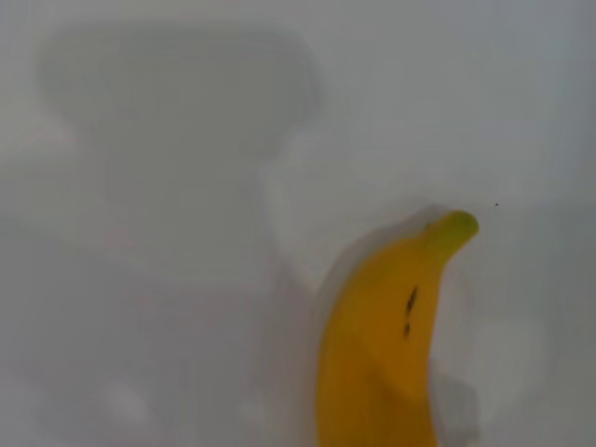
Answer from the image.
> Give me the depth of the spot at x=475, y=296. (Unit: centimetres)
About 22.5 cm.
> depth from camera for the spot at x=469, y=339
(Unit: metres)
About 0.223 m.
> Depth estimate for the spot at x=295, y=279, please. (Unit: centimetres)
About 20.1 cm.
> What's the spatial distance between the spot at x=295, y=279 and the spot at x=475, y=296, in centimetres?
About 7.5 cm.
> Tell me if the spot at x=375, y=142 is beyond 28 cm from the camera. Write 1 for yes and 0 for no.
0
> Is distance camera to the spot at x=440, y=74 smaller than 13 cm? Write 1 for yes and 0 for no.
0
